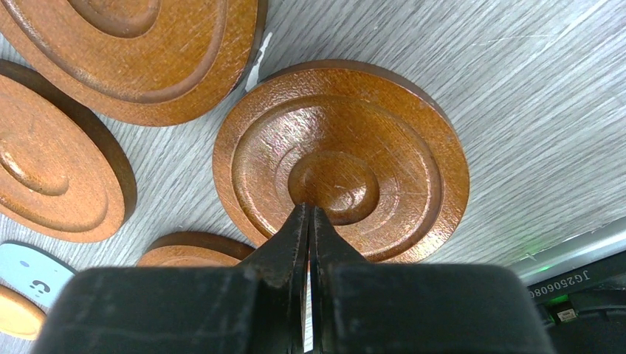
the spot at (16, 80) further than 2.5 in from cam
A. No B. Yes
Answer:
B. Yes
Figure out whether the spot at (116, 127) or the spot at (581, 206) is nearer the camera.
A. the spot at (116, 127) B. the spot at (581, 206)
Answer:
B. the spot at (581, 206)
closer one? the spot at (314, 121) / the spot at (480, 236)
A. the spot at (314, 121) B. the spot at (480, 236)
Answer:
A. the spot at (314, 121)
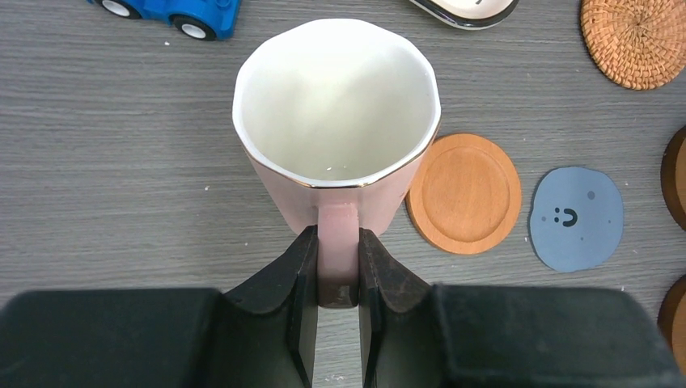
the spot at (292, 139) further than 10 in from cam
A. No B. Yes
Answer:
A. No
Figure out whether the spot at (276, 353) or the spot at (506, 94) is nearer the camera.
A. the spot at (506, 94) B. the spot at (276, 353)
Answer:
B. the spot at (276, 353)
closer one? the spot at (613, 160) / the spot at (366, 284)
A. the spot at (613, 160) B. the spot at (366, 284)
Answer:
B. the spot at (366, 284)
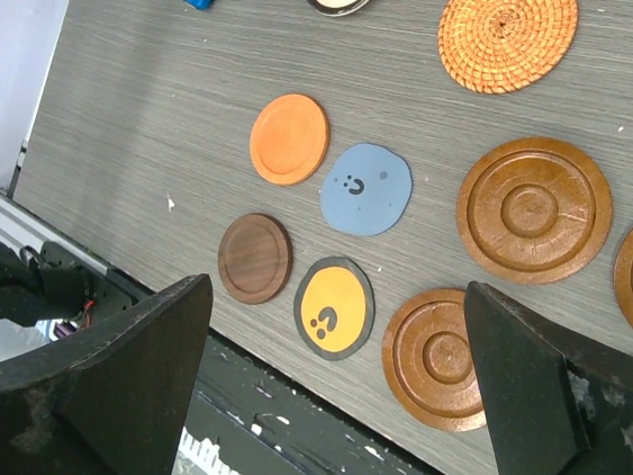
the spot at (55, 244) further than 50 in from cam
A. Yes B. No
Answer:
B. No
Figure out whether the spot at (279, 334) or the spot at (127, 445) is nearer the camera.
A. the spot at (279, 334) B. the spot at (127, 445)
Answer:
B. the spot at (127, 445)
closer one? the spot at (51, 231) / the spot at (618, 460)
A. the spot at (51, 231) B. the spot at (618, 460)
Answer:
B. the spot at (618, 460)
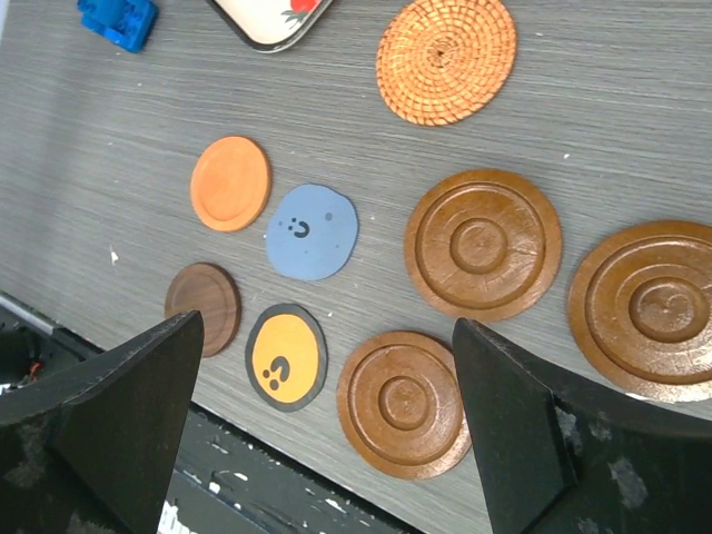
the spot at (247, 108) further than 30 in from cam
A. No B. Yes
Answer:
A. No
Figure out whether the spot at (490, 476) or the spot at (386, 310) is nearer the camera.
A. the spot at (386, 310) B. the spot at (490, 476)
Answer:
B. the spot at (490, 476)
